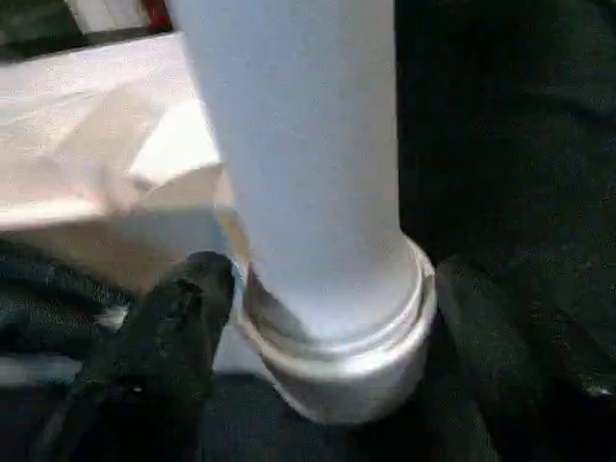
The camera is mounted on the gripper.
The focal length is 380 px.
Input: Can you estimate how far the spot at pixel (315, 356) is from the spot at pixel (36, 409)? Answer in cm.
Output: Measured point to point, the spot at pixel (36, 409) and the spot at pixel (315, 356) are 19.9 cm apart.
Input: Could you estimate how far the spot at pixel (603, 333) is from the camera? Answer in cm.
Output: The spot at pixel (603, 333) sits 17.7 cm from the camera.
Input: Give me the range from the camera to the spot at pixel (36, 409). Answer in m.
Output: The spot at pixel (36, 409) appears at a camera distance of 0.207 m.
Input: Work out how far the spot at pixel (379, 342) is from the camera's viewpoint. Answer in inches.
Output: Measured from the camera, the spot at pixel (379, 342) is 3.7 in away.
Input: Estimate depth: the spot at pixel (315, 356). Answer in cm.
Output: From where the picture was taken, the spot at pixel (315, 356) is about 9.4 cm away.
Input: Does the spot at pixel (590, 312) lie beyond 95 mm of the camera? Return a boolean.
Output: true
